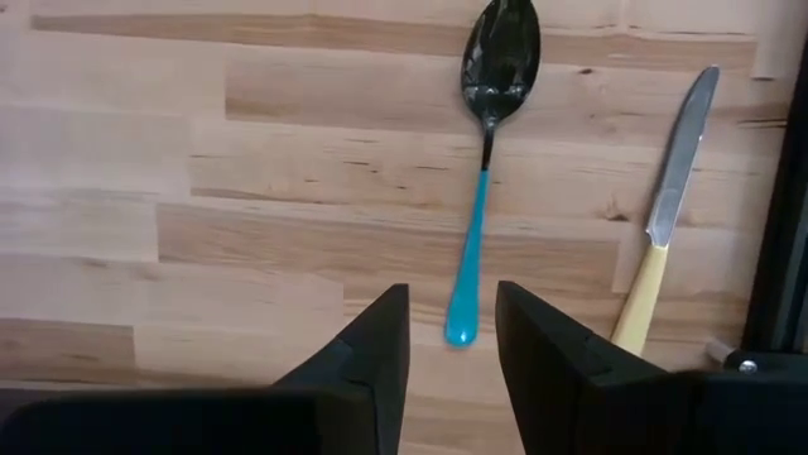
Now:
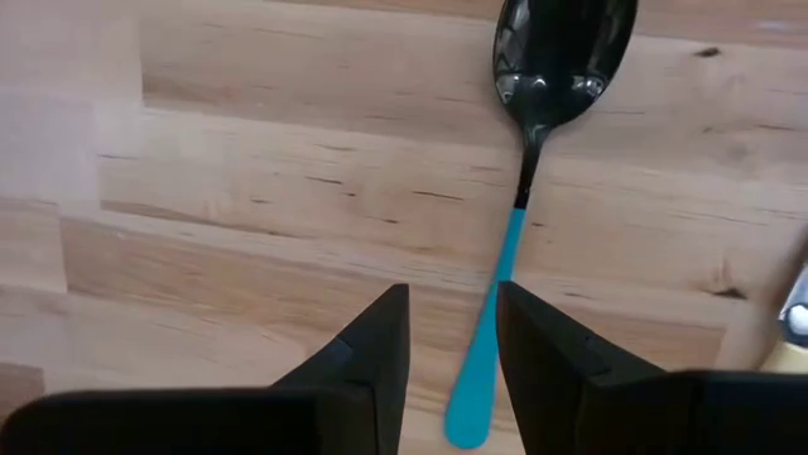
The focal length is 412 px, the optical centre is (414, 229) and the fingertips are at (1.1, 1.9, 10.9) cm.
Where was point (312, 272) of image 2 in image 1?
[347, 228]
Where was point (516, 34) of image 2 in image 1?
[475, 62]
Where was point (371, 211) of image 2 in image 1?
[388, 182]
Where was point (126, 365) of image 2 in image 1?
[203, 315]
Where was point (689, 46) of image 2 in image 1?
[575, 68]
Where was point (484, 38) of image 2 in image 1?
[454, 67]
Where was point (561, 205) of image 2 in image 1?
[510, 169]
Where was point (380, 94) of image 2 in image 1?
[391, 104]
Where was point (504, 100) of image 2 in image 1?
[469, 103]
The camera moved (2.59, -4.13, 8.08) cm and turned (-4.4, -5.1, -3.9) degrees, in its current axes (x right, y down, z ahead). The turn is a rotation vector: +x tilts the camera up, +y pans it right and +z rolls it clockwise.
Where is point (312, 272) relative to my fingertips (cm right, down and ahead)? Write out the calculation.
In image 1: (347, 228)
Lens distortion: small
Without the rotation = (347, 228) rotated by (4.4, 5.1, 3.9) degrees = (385, 193)
Shift in y = 193 - 272 = -79 px
Pixels from centre = 193 - 229 = -36 px
Depth = (focal length × move down - pixels from centre × move ahead) / shift = (412 × (-4.13) - (-36) × 8.08) / (-79) = (-1701.56 - (-290.88)) / (-79) = -1410.68 / (-79) = 17.9 cm
Right of the camera = (x - centre x) × depth / focal length = (312 - 414) × 17.9 / 412 = -4.4 cm
Down from the camera = (y - centre y) × depth / focal length = (272 - 229) × 17.9 / 412 = 1.9 cm
Offset = (right, down, depth) - fingertips = (-4.4, 1.9, 17.9) - (1.1, 1.9, 10.9) = (-5.5, 0.0, 7.0) cm
Between the fingers? no
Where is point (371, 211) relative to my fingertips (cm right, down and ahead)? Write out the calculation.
In image 1: (388, 182)
Lens distortion: small
Without the rotation = (388, 182) rotated by (4.4, 5.1, 3.9) degrees = (429, 149)
Shift in y = 149 - 211 = -62 px
Pixels from centre = 149 - 229 = -80 px
Depth = (focal length × move down - pixels from centre × move ahead) / shift = (412 × (-4.13) - (-80) × 8.08) / (-62) = (-1701.56 - (-646.4)) / (-62) = -1055.16 / (-62) = 17.0 cm
Right of the camera = (x - centre x) × depth / focal length = (371 - 414) × 17.0 / 412 = -1.8 cm
Down from the camera = (y - centre y) × depth / focal length = (211 - 229) × 17.0 / 412 = -0.7 cm
Offset = (right, down, depth) - fingertips = (-1.8, -0.7, 17.0) - (1.1, 1.9, 10.9) = (-2.9, -2.6, 6.1) cm
Between the fingers? no
